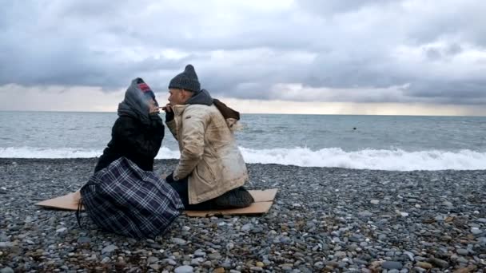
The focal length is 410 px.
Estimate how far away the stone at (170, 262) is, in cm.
387.9
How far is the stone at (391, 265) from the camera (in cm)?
388.9
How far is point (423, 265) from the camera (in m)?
3.893
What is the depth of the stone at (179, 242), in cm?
438.3
